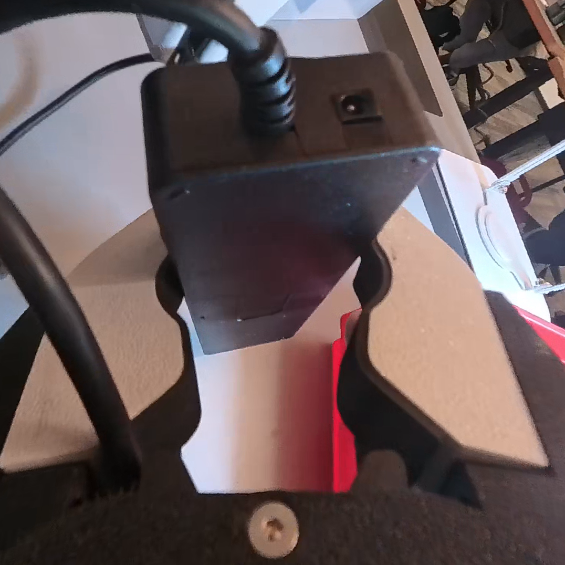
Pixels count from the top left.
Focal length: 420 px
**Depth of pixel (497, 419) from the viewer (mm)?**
70 mm

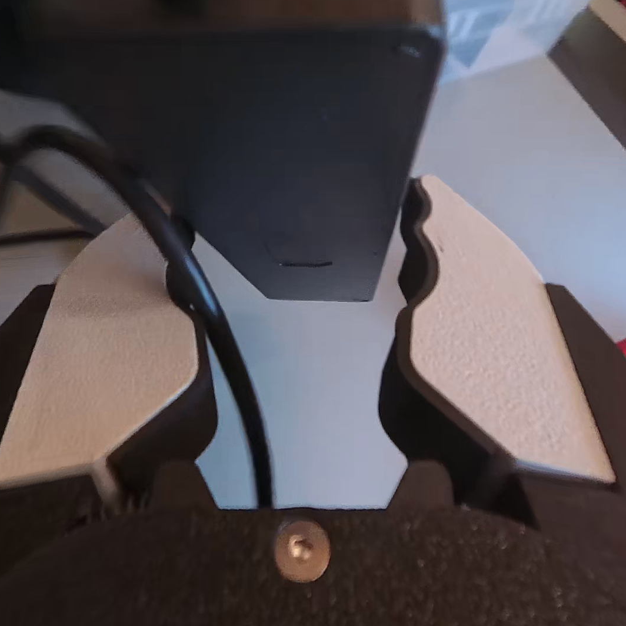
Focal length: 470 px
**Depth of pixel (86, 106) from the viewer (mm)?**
59 mm

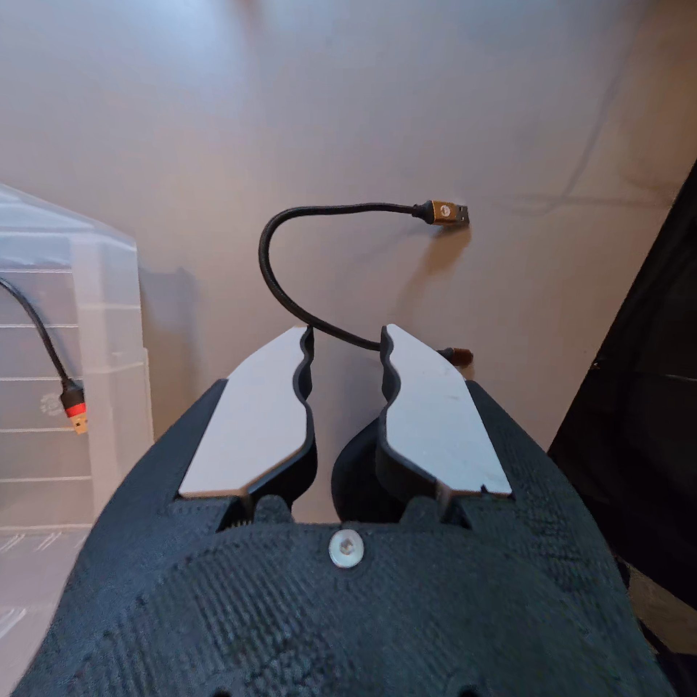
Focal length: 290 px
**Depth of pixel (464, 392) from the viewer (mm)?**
89 mm

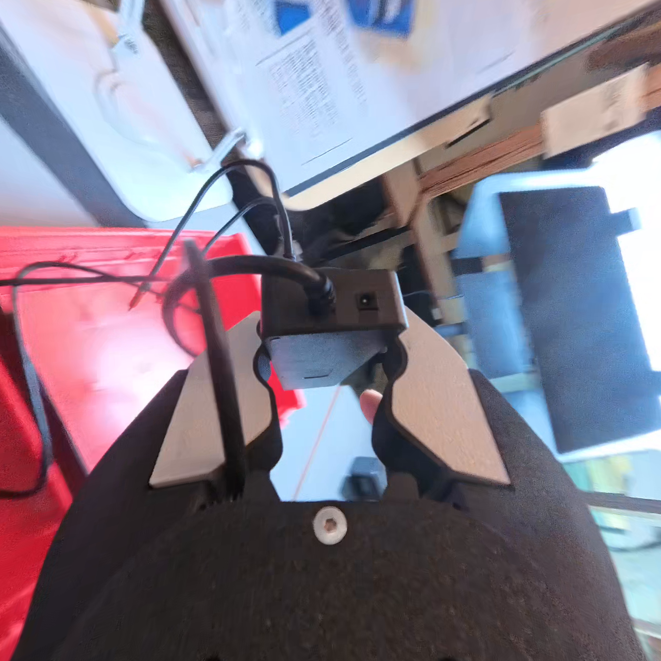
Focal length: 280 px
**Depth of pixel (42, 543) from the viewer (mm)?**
204 mm

